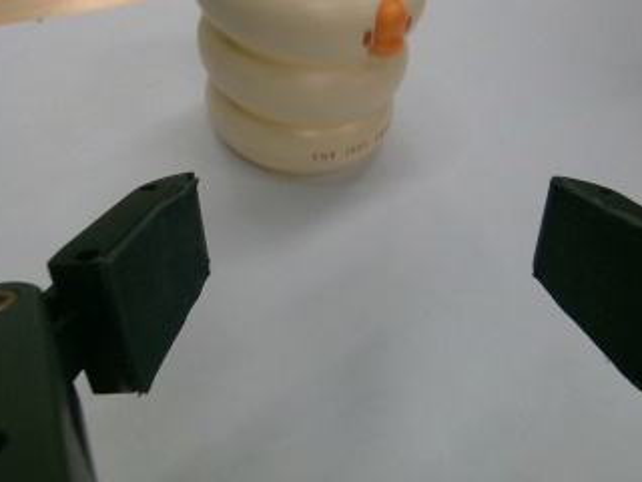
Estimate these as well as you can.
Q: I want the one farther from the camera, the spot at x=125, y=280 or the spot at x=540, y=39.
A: spot at x=540, y=39
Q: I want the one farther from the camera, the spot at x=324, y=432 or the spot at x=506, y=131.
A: spot at x=506, y=131
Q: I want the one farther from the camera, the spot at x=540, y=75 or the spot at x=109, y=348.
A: spot at x=540, y=75
